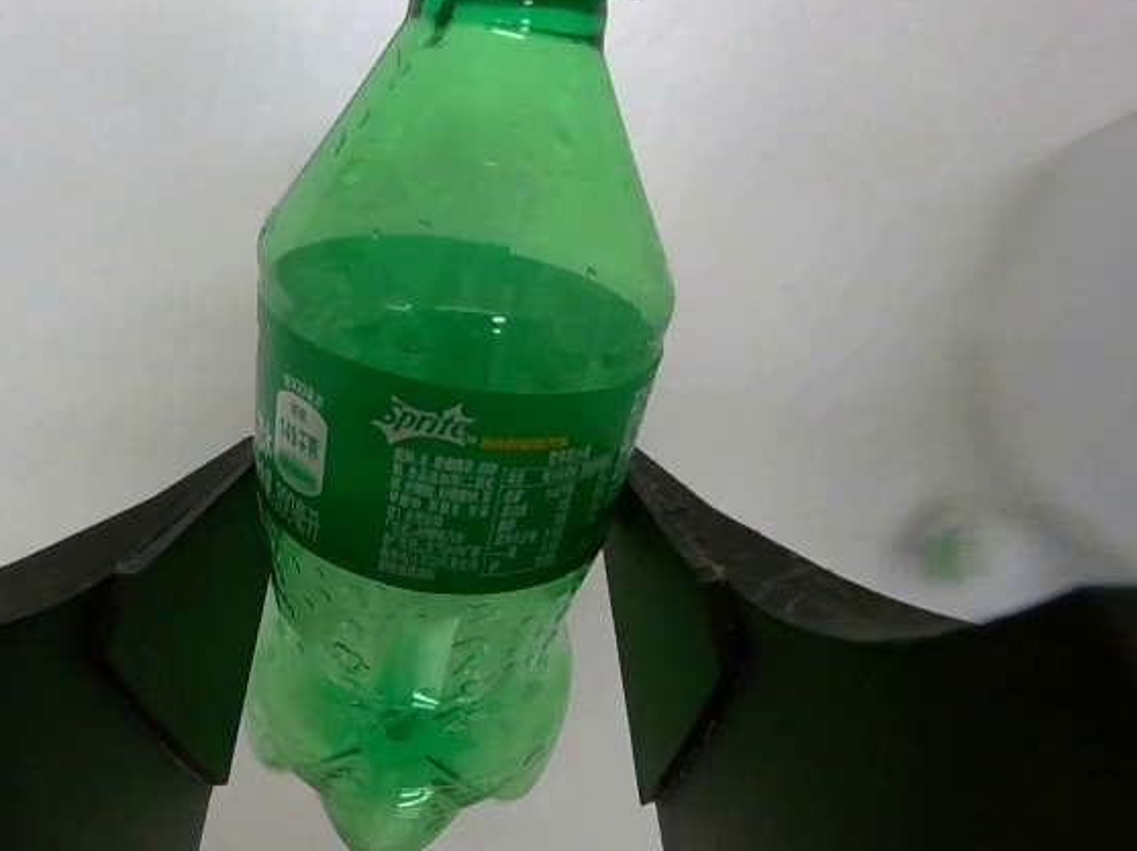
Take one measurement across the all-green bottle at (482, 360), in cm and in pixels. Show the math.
Physical size: about 5.5 cm
Opposite edges: (259, 354), (657, 365)
Size in the image = sqrt((657 - 259)^2 + (365 - 354)^2) = 398 px
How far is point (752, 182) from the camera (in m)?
0.259
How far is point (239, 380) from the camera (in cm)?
26.9
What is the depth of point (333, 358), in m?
0.098
